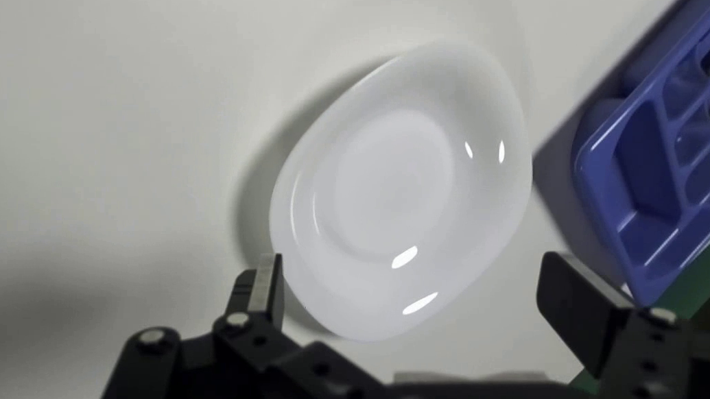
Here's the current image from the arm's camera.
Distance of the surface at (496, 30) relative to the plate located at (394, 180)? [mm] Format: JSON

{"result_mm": 135}

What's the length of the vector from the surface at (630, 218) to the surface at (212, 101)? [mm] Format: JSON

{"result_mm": 479}

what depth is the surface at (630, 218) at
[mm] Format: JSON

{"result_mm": 546}

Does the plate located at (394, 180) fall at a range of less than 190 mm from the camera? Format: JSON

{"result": false}

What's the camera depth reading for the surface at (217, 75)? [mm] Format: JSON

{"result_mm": 277}

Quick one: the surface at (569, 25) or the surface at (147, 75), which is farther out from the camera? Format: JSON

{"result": "surface at (569, 25)"}

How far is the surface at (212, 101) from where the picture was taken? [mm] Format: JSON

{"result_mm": 281}

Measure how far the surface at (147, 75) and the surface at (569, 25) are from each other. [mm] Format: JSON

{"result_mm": 331}

